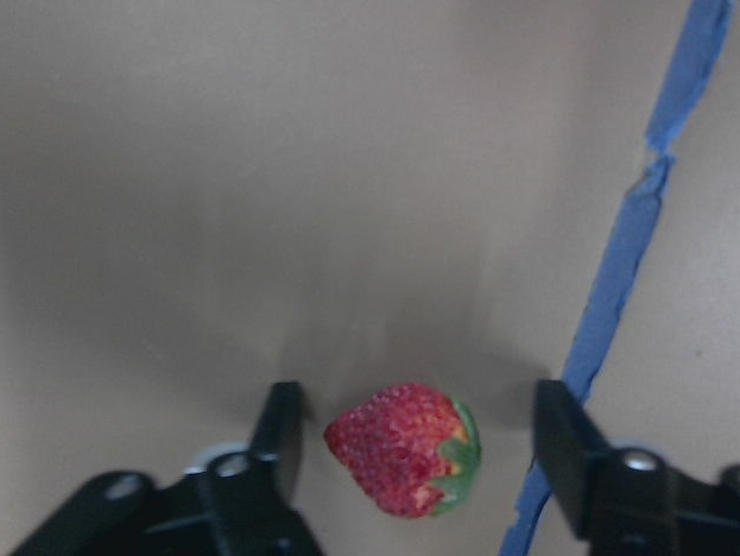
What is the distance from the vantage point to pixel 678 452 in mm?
155

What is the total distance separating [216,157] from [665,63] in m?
0.10

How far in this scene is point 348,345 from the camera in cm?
14.2

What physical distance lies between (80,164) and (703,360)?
16.0 cm

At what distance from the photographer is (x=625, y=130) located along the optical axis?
0.12 m

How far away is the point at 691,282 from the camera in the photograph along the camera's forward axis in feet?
0.44

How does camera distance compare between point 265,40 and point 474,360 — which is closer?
point 265,40

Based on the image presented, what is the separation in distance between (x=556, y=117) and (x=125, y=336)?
116 mm

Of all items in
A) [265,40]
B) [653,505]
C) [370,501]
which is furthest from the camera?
[370,501]

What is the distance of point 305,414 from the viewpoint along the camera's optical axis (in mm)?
151

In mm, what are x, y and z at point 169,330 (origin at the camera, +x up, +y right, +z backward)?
(-13, -51, -141)

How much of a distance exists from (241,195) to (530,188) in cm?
6.6

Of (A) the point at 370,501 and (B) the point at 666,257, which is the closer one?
(B) the point at 666,257

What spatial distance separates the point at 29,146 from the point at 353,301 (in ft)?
0.27

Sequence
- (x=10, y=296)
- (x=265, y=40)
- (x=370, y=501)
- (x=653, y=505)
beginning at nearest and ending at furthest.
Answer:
(x=653, y=505)
(x=265, y=40)
(x=10, y=296)
(x=370, y=501)

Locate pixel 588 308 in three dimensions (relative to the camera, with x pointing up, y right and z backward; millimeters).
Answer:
(-8, 54, -138)

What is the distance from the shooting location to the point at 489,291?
0.14m

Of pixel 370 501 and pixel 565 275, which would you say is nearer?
pixel 565 275

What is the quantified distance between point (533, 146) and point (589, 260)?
32mm

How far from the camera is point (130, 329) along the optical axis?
14.1 centimetres

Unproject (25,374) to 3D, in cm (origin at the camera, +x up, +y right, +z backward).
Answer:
(-2.5, -9.0, -14.7)

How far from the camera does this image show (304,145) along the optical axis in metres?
0.12

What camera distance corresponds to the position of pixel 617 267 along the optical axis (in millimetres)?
134
